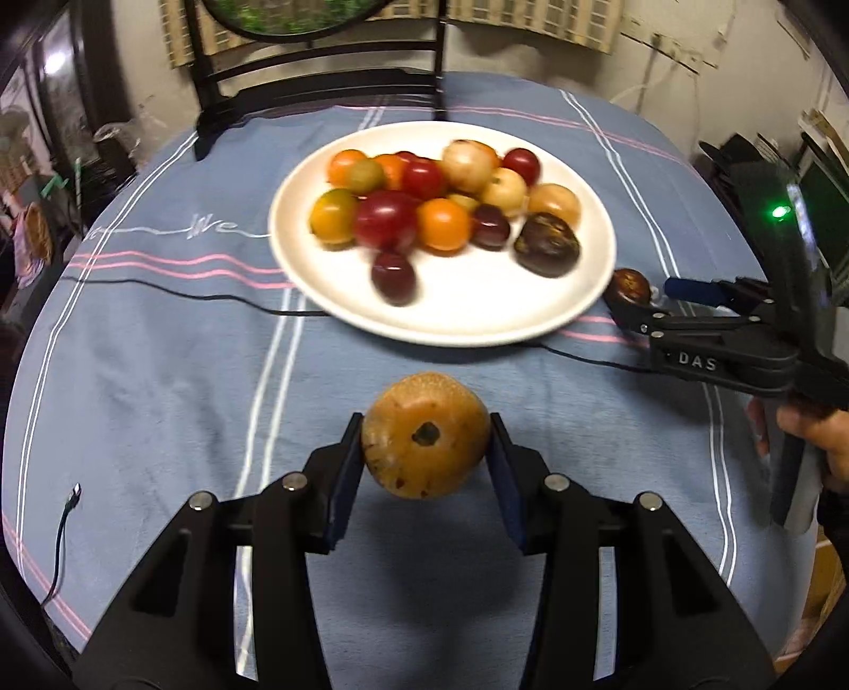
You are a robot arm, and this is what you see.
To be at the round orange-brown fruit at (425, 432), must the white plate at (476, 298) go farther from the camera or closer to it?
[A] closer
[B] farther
[A]
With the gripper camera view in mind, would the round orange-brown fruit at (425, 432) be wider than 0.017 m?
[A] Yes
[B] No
[A]
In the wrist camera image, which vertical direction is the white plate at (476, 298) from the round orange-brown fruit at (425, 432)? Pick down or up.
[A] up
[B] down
[A]
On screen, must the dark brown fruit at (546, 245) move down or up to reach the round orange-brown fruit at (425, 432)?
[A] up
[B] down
[B]
